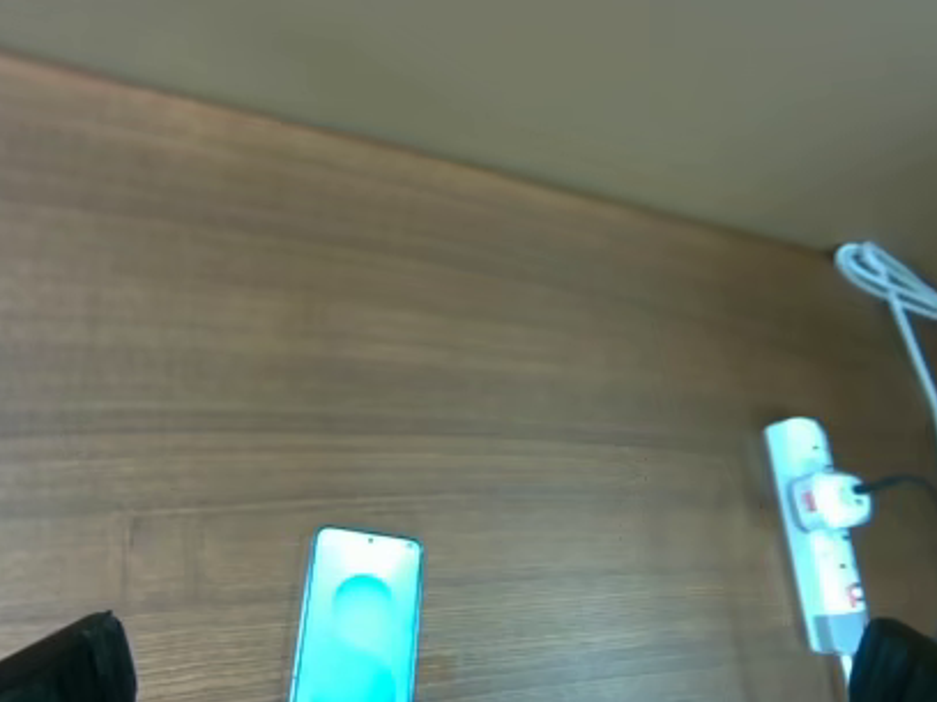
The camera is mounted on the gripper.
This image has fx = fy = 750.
Where is the phone at pixel <351, 698> left-right relative to the gripper fingers, and how far? left by 86 mm
500 mm forward along the gripper axis — would that still leave it short of the phone at pixel <351, 698>? nope
